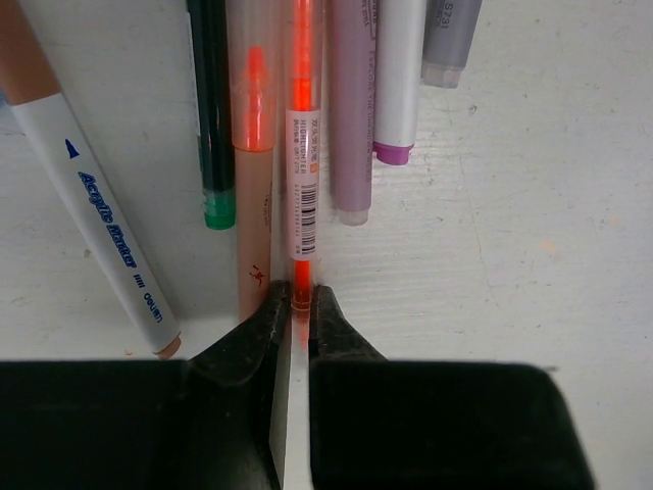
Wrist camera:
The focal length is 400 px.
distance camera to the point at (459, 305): 17 cm
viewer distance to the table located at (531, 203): 15 cm
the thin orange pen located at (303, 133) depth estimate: 11 cm
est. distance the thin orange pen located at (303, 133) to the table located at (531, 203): 9 cm
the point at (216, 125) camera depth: 11 cm
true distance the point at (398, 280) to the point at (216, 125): 9 cm
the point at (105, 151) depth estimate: 11 cm
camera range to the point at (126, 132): 11 cm
